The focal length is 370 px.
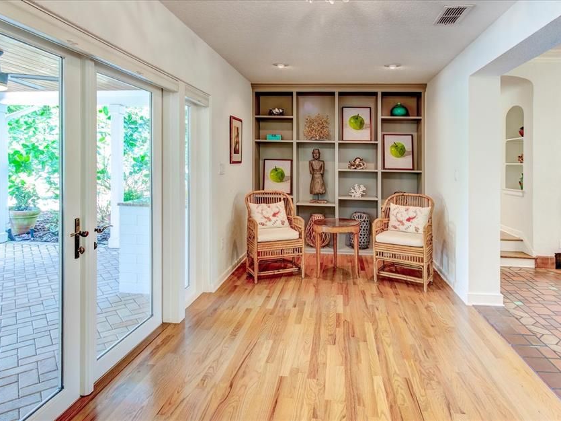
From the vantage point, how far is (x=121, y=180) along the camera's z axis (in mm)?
2544

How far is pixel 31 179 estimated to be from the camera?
1804 millimetres

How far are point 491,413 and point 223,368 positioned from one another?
5.00 feet

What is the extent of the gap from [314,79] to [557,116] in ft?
10.4

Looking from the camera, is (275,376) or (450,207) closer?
(275,376)

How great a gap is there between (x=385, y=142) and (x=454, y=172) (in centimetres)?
176

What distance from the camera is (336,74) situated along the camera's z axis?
4814 mm

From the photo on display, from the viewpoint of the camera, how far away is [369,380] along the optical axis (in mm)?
2210

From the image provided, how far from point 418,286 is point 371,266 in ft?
2.91

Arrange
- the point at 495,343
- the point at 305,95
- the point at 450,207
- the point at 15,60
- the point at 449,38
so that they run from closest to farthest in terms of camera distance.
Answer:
the point at 15,60 < the point at 495,343 < the point at 449,38 < the point at 450,207 < the point at 305,95

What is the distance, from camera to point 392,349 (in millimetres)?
2603

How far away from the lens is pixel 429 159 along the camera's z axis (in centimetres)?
512

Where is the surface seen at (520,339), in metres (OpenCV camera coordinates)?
(1.79, 0.97, 2.72)

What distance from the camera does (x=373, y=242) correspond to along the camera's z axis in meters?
4.26

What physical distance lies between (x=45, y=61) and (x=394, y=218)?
147 inches

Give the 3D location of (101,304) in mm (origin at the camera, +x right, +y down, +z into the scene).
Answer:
(-1118, 590, 2364)

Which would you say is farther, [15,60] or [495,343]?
[495,343]

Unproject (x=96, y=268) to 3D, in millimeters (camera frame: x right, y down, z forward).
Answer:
(-1081, 338, 2228)

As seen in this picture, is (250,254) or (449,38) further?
(250,254)

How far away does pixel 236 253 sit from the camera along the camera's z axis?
486cm

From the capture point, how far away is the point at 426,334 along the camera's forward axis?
2840 mm

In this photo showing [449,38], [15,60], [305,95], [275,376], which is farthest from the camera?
[305,95]

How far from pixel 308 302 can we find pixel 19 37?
2.91 metres
